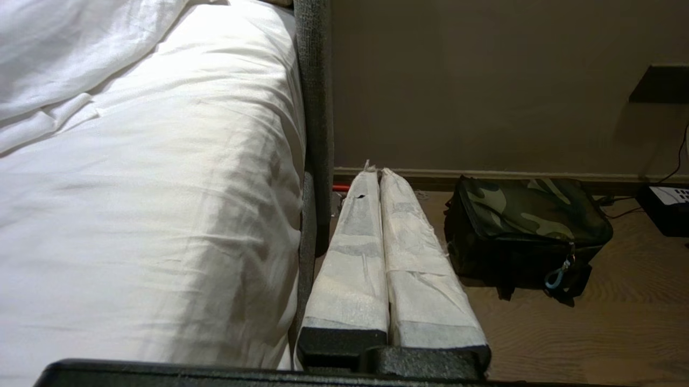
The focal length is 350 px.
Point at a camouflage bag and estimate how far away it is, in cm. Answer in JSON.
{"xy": [529, 229], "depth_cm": 75.6}
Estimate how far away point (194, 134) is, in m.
0.311
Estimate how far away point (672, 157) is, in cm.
96.8
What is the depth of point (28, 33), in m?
0.321
